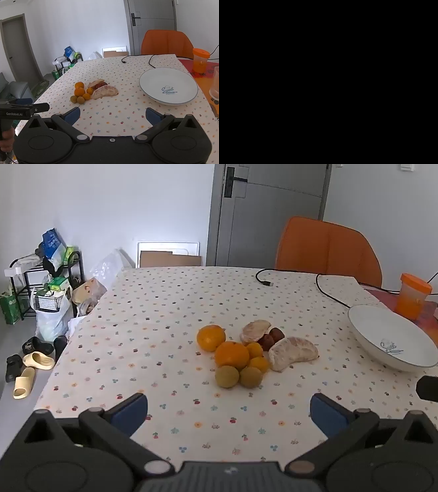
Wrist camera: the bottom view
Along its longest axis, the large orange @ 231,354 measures 0.043 metres.
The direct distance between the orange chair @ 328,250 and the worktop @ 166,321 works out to 0.761 metres.
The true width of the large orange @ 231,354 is 0.029 metres.
